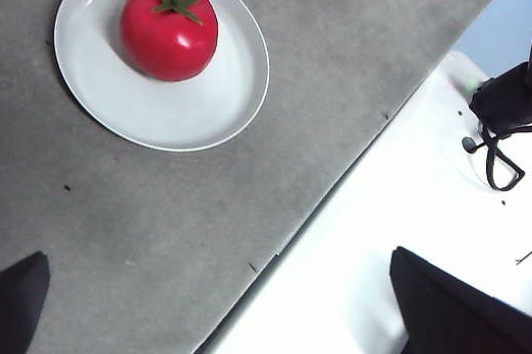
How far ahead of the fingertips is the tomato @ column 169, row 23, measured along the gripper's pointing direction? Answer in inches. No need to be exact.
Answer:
10 in.
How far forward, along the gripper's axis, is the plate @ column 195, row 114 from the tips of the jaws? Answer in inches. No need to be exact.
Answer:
11 in.
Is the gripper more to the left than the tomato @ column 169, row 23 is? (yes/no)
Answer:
No.
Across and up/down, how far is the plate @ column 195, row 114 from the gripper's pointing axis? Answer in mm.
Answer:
24 mm left and 40 mm down.
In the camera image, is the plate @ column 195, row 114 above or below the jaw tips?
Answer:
Above.
